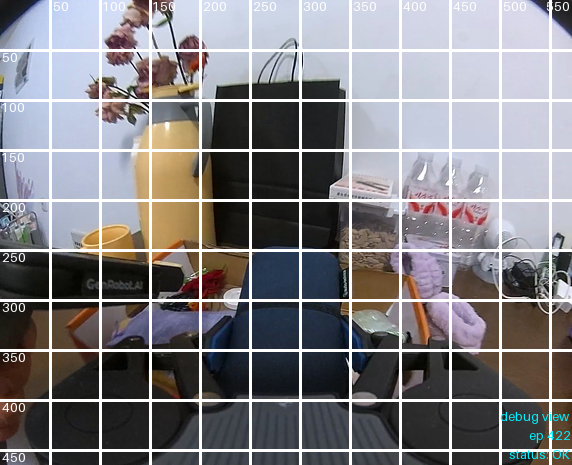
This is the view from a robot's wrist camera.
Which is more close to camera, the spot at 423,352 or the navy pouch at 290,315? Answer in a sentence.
Of the navy pouch at 290,315 and the spot at 423,352, the one nearer the lens is the spot at 423,352.

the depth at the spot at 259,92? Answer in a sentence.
The distance from the camera to the spot at 259,92 is 426 mm.

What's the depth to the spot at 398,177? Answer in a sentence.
Judging by eye, the spot at 398,177 is 505 mm from the camera.

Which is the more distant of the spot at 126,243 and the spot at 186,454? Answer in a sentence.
Between the spot at 126,243 and the spot at 186,454, the more distant from the lens is the spot at 126,243.

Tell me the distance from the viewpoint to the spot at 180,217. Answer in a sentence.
The spot at 180,217 sits 409 mm from the camera.

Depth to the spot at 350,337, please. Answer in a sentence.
The spot at 350,337 appears at a camera distance of 108 mm.

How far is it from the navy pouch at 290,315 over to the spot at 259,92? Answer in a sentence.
From the navy pouch at 290,315 to the spot at 259,92 it is 457 mm.

